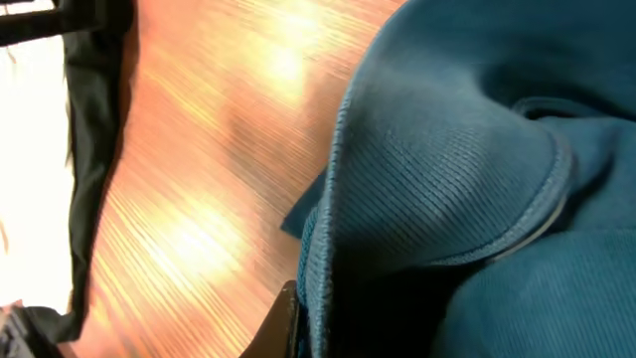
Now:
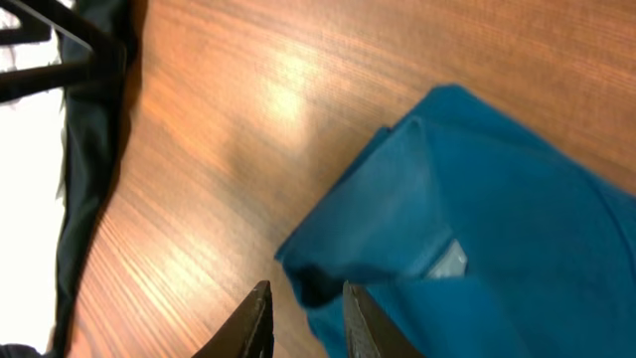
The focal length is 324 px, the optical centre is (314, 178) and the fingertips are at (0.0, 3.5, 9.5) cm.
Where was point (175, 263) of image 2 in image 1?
[179, 228]
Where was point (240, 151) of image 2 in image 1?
[239, 113]
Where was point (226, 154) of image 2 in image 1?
[225, 117]
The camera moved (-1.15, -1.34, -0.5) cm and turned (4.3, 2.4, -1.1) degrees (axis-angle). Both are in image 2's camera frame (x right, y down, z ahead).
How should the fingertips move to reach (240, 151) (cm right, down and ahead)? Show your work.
Match in image 1: (239, 113)
Lens distortion: small
With the camera's turn undone = (239, 113) rotated by (-4.3, -2.4, 1.1) degrees = (227, 136)
Disparity in y = 136 - 151 = -15 px
Pixels from centre = 136 - 178 = -42 px
Depth = (focal length × move down - pixels from centre × move ahead) / disparity = (324 × (-1.34) - (-42) × (-0.5)) / (-15) = (-434.16 - 21) / (-15) = -455.16 / (-15) = 30.3 cm
Right of the camera = (x - centre x) × depth / focal length = (240 - 314) × 30.3 / 324 = -6.9 cm
Down from the camera = (y - centre y) × depth / focal length = (151 - 178) × 30.3 / 324 = -2.5 cm
From the fingertips = (right, down, depth) - fingertips = (-6.9, -2.5, 30.3) - (0.0, 3.5, 9.5) = (-6.9, -6.0, 20.8) cm
Is that point where the fingertips would close? no
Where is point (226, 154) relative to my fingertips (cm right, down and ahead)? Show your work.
Match in image 1: (225, 117)
Lens distortion: small
With the camera's turn undone = (225, 117) rotated by (-4.3, -2.4, 1.1) degrees = (212, 139)
Disparity in y = 139 - 154 = -15 px
Pixels from centre = 139 - 178 = -39 px
Depth = (focal length × move down - pixels from centre × move ahead) / disparity = (324 × (-1.34) - (-39) × (-0.5)) / (-15) = (-434.16 - 19.5) / (-15) = -453.66 / (-15) = 30.2 cm
Right of the camera = (x - centre x) × depth / focal length = (226 - 314) × 30.2 / 324 = -8.2 cm
Down from the camera = (y - centre y) × depth / focal length = (154 - 178) × 30.2 / 324 = -2.2 cm
From the fingertips = (right, down, depth) - fingertips = (-8.2, -2.2, 30.2) - (0.0, 3.5, 9.5) = (-8.2, -5.7, 20.7) cm
Is that point where the fingertips would close? no
